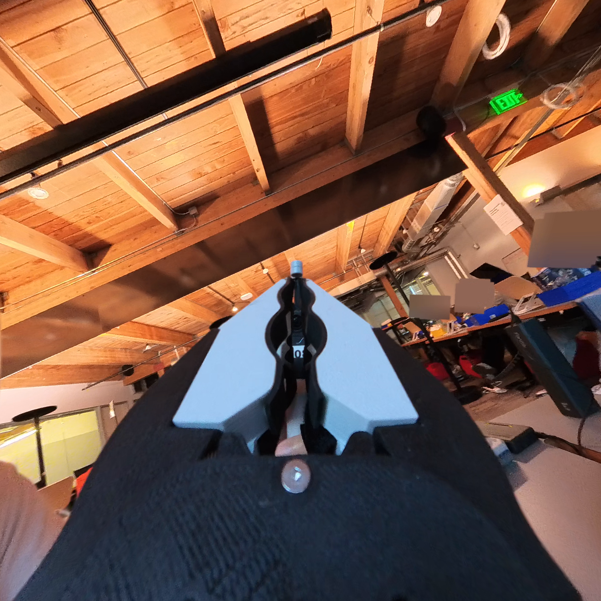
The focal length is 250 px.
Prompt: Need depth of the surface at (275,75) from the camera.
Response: 1844 millimeters

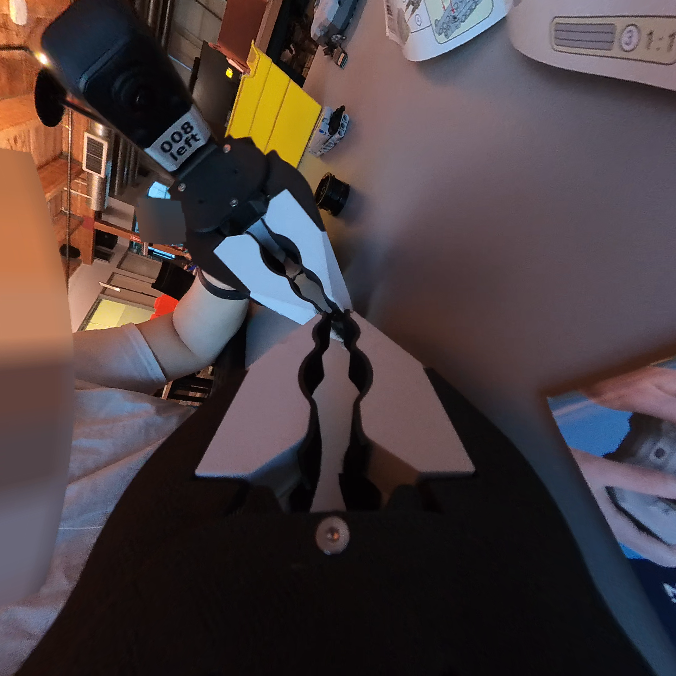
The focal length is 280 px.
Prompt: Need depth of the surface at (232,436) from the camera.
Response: 73 millimeters

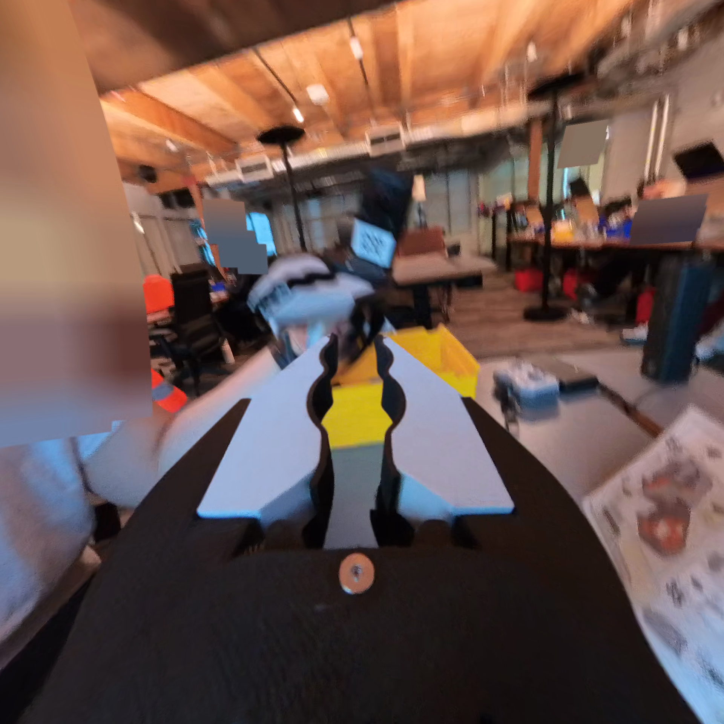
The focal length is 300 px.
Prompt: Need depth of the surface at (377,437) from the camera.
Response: 436 millimeters

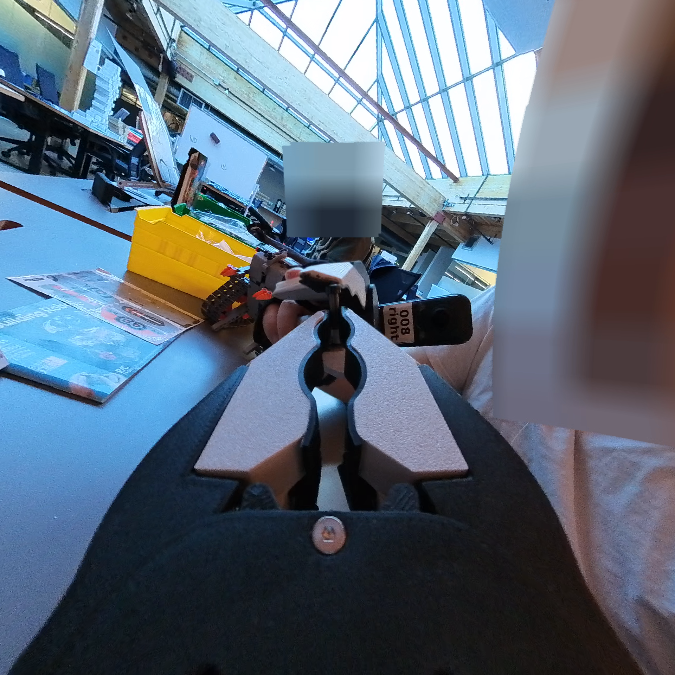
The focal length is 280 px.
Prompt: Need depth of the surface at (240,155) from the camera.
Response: 3379 millimeters

